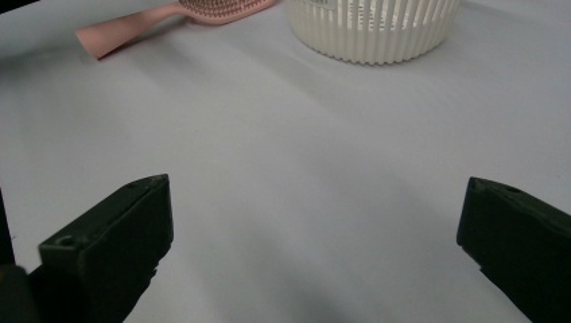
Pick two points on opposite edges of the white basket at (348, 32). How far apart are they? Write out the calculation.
Actual size ≈ 12.4 cm
Opposite edges: (295, 32), (447, 32)
Size in pixels = 447 - 295 = 152 px
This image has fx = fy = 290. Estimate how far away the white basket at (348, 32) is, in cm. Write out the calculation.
Depth = focal length × actual size / size in pixels = 290 × 12.4 / 152 = 23.7 cm
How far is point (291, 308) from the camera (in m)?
0.134
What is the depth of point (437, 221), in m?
0.150
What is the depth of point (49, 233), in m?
0.179
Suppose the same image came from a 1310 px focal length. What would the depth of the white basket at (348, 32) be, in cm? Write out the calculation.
Depth = focal length × actual size / size in pixels = 1310 × 12.4 / 152 = 106.9 cm
